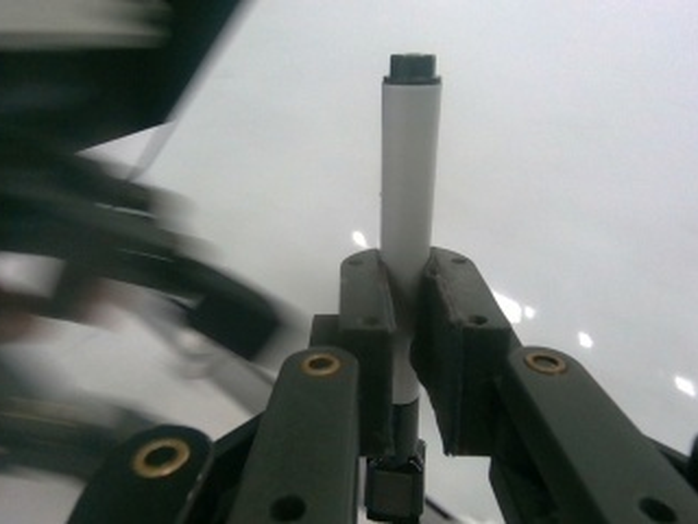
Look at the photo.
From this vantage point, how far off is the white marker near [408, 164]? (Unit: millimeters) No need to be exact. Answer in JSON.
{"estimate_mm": 89}
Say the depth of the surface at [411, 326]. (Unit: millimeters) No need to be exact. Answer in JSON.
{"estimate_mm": 97}
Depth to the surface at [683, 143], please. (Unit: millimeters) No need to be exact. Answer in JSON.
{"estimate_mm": 195}
